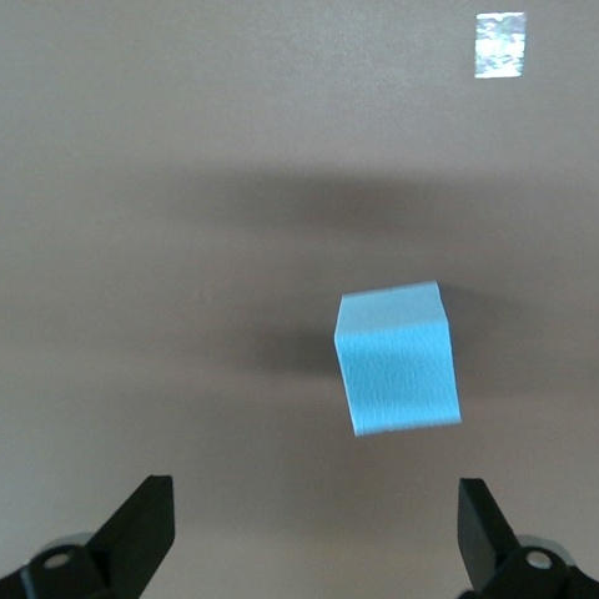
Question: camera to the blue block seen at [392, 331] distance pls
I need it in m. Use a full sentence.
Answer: The camera sees the blue block seen at [392, 331] at a depth of 0.24 m.

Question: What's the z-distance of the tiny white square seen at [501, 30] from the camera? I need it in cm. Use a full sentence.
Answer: The camera sees the tiny white square seen at [501, 30] at a depth of 24 cm.

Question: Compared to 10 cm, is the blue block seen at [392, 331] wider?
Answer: no

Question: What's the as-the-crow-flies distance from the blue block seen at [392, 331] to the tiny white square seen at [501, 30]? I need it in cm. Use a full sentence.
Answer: The distance from the blue block seen at [392, 331] to the tiny white square seen at [501, 30] is 16 cm.

